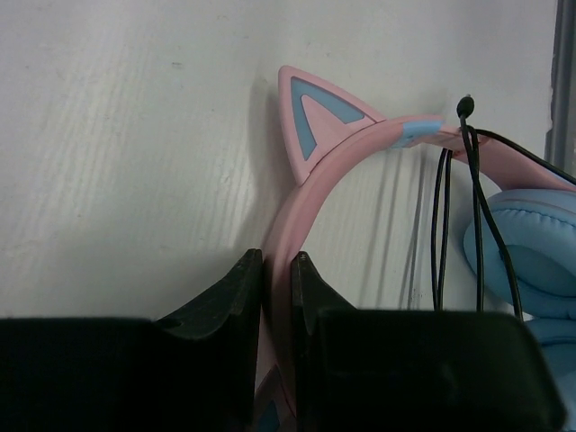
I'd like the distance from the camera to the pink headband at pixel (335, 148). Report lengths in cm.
14.0 cm
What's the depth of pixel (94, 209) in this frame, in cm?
12.8 cm
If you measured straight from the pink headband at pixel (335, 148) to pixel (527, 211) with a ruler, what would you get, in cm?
10.7 cm
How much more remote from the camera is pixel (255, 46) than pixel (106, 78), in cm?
2.9 cm
